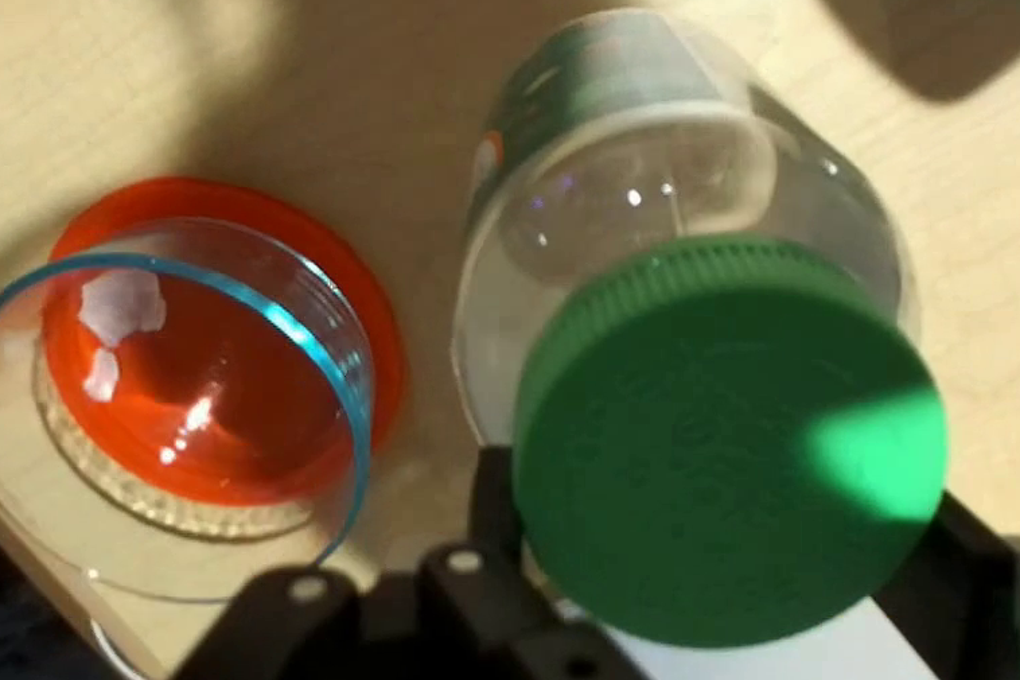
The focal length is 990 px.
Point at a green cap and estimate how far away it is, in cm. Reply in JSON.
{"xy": [730, 461], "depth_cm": 12.9}
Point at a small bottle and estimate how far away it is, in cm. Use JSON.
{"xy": [688, 362], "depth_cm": 12.4}
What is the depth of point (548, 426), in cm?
12.9
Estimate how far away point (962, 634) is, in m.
0.130
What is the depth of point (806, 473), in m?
0.130
